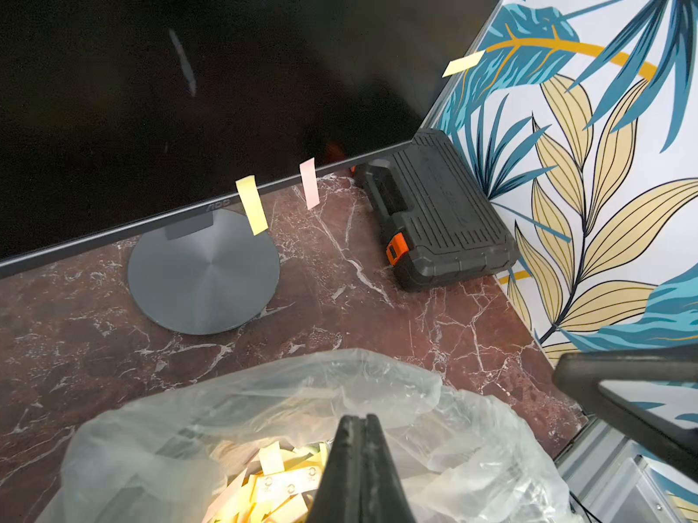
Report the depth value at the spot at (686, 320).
about 17.1 inches
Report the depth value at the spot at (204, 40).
about 6.8 inches
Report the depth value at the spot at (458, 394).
about 6.6 inches
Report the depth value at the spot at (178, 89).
about 7.4 inches
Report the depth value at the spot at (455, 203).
about 23.5 inches
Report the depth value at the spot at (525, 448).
about 6.4 inches
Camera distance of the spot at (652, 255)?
about 17.9 inches
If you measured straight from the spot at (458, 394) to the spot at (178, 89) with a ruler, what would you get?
about 9.6 inches
